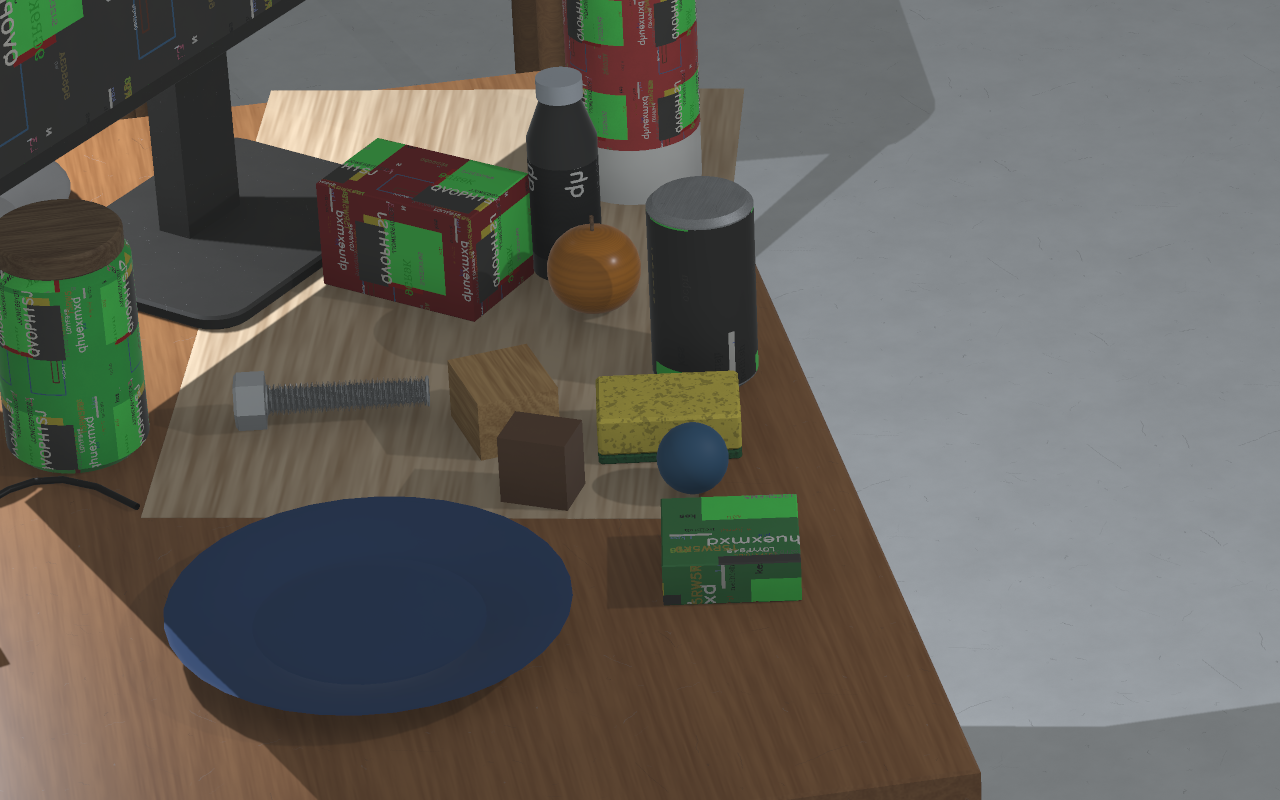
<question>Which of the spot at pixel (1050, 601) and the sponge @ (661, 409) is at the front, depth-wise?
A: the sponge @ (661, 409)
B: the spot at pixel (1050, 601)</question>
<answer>A: the sponge @ (661, 409)</answer>
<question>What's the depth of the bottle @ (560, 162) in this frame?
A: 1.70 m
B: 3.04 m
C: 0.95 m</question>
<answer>B: 3.04 m</answer>
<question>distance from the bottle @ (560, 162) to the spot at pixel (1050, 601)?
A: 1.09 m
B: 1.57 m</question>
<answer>A: 1.09 m</answer>
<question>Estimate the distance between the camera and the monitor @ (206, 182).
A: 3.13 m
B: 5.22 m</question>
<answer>A: 3.13 m</answer>
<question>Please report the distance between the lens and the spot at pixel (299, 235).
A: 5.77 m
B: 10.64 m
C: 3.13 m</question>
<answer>C: 3.13 m</answer>
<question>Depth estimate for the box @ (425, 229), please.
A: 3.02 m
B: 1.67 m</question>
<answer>A: 3.02 m</answer>
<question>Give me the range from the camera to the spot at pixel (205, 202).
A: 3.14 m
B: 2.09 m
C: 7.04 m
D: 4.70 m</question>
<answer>A: 3.14 m</answer>
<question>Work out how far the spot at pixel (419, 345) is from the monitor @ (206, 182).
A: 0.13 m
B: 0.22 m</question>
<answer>B: 0.22 m</answer>
